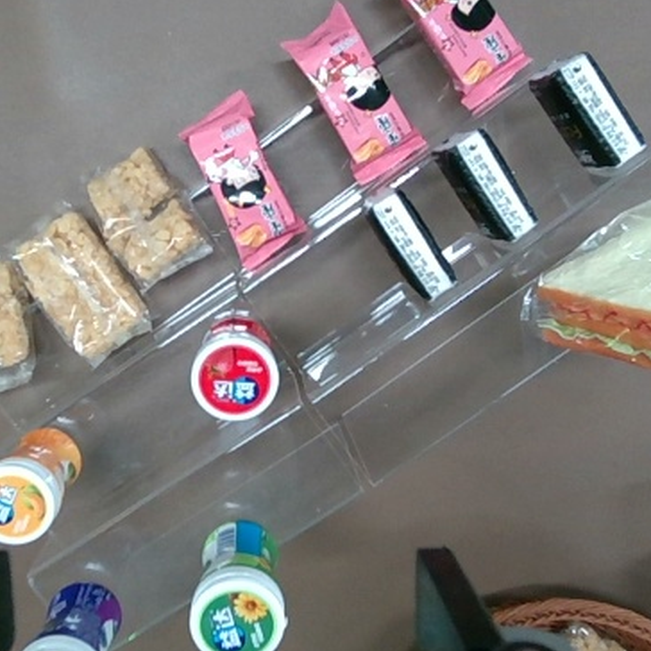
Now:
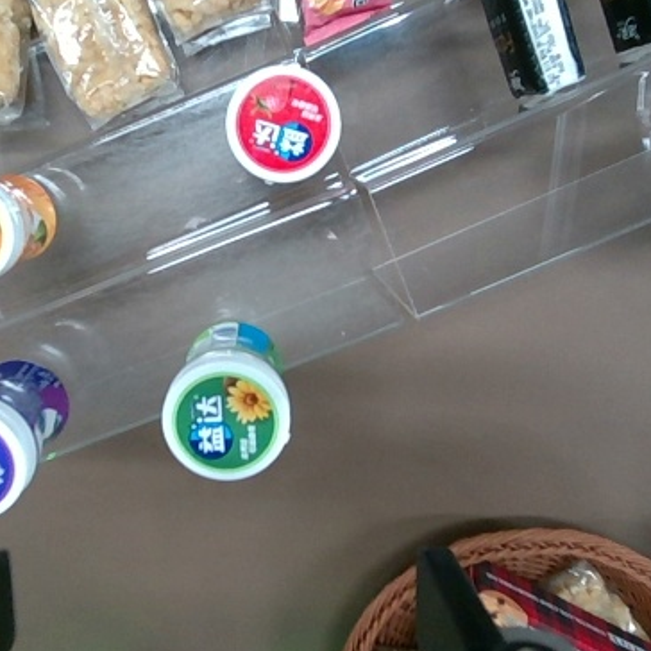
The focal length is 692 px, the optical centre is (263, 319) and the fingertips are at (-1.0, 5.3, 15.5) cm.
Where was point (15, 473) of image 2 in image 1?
out of view
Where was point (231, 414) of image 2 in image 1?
[239, 618]
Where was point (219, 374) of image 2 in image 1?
[224, 592]
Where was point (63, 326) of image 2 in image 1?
[102, 546]
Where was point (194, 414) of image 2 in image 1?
[212, 623]
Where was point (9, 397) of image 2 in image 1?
[76, 627]
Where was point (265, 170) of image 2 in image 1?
[228, 414]
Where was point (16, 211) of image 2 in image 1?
[51, 479]
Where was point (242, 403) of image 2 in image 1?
[246, 609]
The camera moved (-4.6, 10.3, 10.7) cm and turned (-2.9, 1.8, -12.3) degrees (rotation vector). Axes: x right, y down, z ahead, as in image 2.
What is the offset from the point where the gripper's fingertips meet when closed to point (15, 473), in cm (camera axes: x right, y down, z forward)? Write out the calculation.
Same point in image 1: out of view, so can't triangulate
Depth ≈ 29.7 cm
Right of the camera = (x - centre x) * depth / focal length = (15 - 263) * 29.7 / 692 = -10.6 cm
Down from the camera = (y - centre y) * depth / focal length = (473 - 319) * 29.7 / 692 = 6.6 cm
From the fingertips = (right, down, depth) - fingertips = (-10.6, 6.6, 29.7) - (-1.0, 5.3, 15.5) = (-9.6, 1.3, 14.2) cm
Between the fingers? no
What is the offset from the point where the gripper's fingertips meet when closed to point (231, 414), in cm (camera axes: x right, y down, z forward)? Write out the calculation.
Same point in image 1: (239, 618)
Lens distortion: small
Corrected for the turn = (239, 618) rotated by (2.9, -1.8, 12.3) degrees = (160, 564)
Parallax in y = 564 - 414 = 150 px
Pixels from centre = 564 - 319 = 245 px
Depth = (focal length * move down - pixels from centre * move ahead) / parallax = (692 * 10.3 - 245 * 10.7) / 150 = (7127.6 - 2621.5) / 150 = 4506.1 / 150 = 30.0 cm
Right of the camera = (x - centre x) * depth / focal length = (231 - 263) * 30.0 / 692 = -1.4 cm
Down from the camera = (y - centre y) * depth / focal length = (414 - 319) * 30.0 / 692 = 4.1 cm
From the fingertips = (right, down, depth) - fingertips = (-1.4, 4.1, 30.0) - (-1.0, 5.3, 15.5) = (-0.4, -1.2, 14.5) cm
Between the fingers? no
